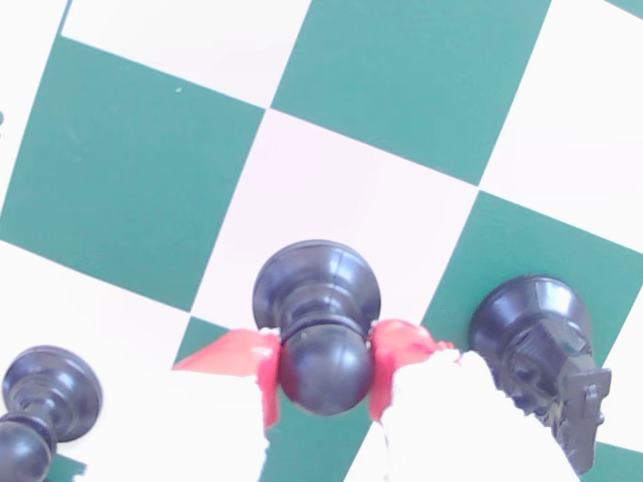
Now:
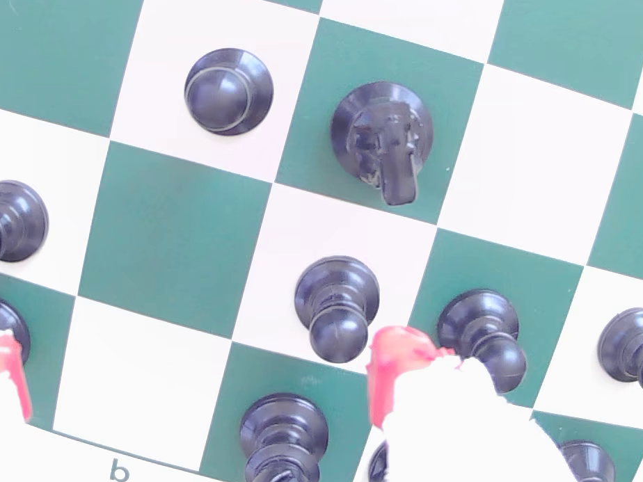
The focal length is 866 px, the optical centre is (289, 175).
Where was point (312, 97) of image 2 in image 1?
[455, 287]
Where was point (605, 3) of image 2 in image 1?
out of view
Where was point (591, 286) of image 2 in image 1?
out of view
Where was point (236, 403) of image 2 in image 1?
out of view
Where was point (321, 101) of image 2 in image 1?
[465, 292]
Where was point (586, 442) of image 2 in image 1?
out of view
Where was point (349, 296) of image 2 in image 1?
out of view
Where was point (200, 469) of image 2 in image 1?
out of view
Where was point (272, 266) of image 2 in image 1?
[375, 469]
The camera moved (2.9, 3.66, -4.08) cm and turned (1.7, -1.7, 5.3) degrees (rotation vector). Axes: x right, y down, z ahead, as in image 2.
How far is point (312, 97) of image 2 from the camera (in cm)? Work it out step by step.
Same point in image 1: (455, 287)
Lens distortion: small
With the camera's turn undone = (455, 287) rotated by (-1.7, 1.7, -5.3) degrees = (493, 297)
Shift in y = 297 - 97 = 200 px
Pixels from centre = 297 - 175 = 122 px
Depth = (focal length * move down - pixels from centre * move ahead) / shift = (866 * 3.66 - 122 * (-4.08)) / 200 = (3169.56 - (-497.76)) / 200 = 3667.32 / 200 = 18.3 cm
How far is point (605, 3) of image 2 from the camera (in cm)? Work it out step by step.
Same point in image 1: out of view, so can't triangulate
Estimated depth ~ 17.6 cm
